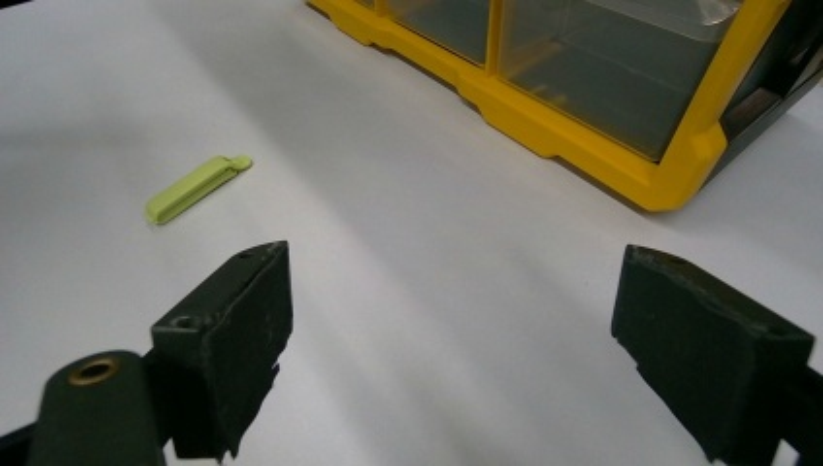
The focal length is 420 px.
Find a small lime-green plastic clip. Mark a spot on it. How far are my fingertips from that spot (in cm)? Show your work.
Where the fingertips would meet: at (444, 265), depth ≈ 11.2 cm
Small lime-green plastic clip: at (193, 187), depth ≈ 24.4 cm
Forward = object depth − fingertip depth = 24.4 − 11.2 = 13.2 cm
Right of the fingertips ≈ -13.5 cm
Down from the fingertips ≈ -3.6 cm
Total distance = √(forward² + right² + down²) = √(13.2² + (-13.5)² + (-3.6)²) = 19.2 cm
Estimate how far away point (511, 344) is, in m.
0.182
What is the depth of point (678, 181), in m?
0.193
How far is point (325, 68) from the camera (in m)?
0.336
